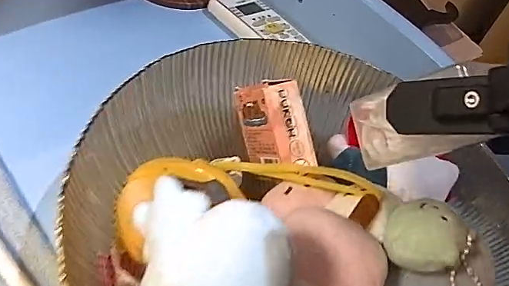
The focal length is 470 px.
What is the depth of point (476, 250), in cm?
23.0
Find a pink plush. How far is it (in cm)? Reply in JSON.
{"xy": [338, 256], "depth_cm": 20.4}
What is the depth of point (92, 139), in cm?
20.1
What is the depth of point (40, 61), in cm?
32.0
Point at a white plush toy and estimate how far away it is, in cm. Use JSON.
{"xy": [219, 279], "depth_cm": 15.6}
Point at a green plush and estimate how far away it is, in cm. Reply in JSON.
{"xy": [424, 237], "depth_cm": 20.9}
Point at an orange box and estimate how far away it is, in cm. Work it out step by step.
Location: (274, 124)
Endpoints: (263, 81), (284, 163)
Size in pixels = sqrt((284 - 263)^2 + (163 - 81)^2) = 85 px
Actual size ≈ 4.6 cm
Distance = focal length * actual size / size in pixels = 470 * 4.6 / 85 = 25.4 cm
